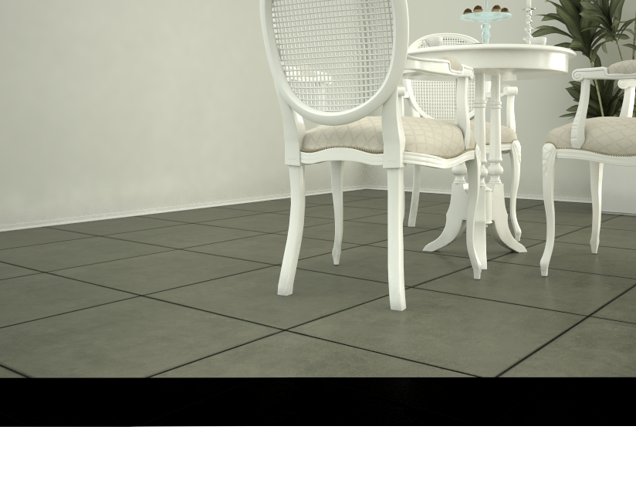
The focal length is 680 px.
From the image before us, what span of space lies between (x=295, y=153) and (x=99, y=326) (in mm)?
757

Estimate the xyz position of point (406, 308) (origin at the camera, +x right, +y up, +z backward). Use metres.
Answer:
(0.26, -0.20, -2.03)

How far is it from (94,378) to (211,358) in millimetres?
369

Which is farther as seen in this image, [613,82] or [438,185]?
[438,185]

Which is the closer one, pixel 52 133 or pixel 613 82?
pixel 52 133

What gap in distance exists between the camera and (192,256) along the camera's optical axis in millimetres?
2877

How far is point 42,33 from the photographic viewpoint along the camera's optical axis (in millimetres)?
3669

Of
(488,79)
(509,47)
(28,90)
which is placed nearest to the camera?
(509,47)

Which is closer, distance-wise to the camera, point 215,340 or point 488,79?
point 215,340

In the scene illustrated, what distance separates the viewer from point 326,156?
2079 mm

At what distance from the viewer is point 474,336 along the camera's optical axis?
1.75 meters

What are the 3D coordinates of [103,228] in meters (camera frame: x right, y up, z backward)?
(-1.15, 0.06, -3.72)

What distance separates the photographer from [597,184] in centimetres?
279

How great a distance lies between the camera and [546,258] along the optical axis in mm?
2417

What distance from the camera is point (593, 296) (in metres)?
2.14

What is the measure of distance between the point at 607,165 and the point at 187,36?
2815mm

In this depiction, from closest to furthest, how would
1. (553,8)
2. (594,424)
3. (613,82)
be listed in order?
(594,424) → (613,82) → (553,8)

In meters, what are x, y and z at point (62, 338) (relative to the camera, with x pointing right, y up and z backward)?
(-0.64, -0.25, -1.78)

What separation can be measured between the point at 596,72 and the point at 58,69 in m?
2.87

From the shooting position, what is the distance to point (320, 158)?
6.86 ft

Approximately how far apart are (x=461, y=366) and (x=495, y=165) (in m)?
1.43

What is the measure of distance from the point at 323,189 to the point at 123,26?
2202mm

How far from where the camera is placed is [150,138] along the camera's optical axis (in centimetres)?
429
